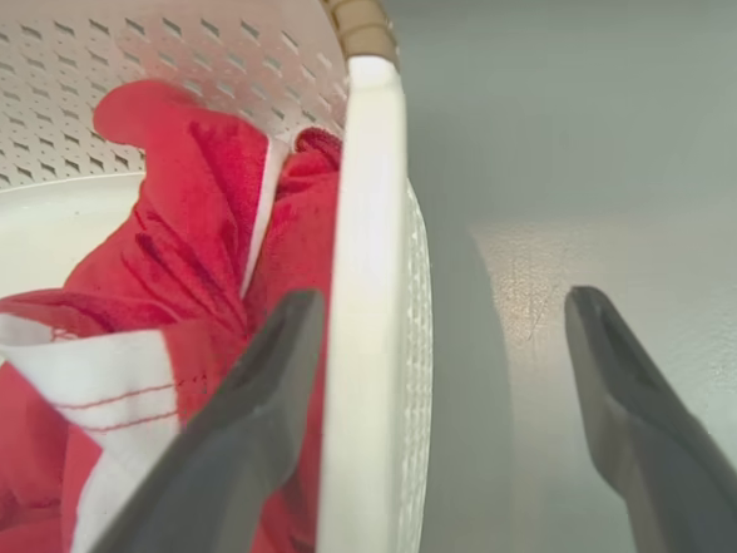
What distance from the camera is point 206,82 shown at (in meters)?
0.21

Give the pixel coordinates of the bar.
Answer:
(362,292)

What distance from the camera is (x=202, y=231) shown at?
18.5cm

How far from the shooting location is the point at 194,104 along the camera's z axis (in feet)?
0.69

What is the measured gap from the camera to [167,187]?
189 mm

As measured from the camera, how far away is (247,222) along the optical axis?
191 millimetres

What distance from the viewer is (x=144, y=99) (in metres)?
0.21

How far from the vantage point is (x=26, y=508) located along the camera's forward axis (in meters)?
0.18

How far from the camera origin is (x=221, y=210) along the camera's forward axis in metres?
0.19
